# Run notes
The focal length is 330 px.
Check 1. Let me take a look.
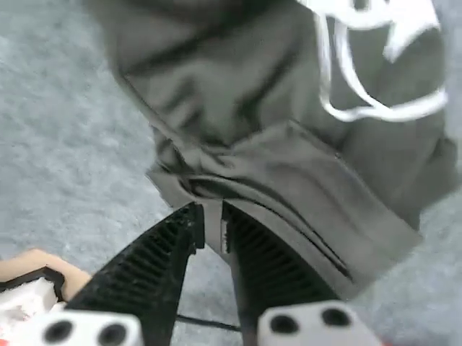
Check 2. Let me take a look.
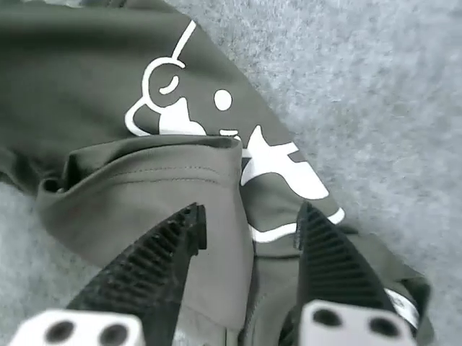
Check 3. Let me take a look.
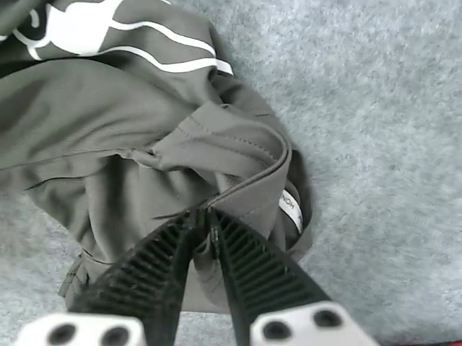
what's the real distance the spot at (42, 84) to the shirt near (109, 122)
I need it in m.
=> roughly 0.037 m
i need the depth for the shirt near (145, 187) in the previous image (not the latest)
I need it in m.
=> Roughly 0.182 m from the viewpoint.
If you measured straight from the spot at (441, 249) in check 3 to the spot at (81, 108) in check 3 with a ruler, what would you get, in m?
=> approx 0.237 m
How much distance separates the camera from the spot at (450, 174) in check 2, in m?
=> I'd estimate 0.192 m.
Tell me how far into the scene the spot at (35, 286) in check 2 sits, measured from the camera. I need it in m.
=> It's about 0.225 m away.
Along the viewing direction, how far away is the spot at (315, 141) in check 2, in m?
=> Roughly 0.193 m.
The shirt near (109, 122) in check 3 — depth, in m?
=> Estimated at 0.172 m.
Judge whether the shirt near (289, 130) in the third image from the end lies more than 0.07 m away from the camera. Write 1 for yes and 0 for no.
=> 1
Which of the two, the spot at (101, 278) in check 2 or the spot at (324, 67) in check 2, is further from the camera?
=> Looks like the spot at (324, 67) in check 2.
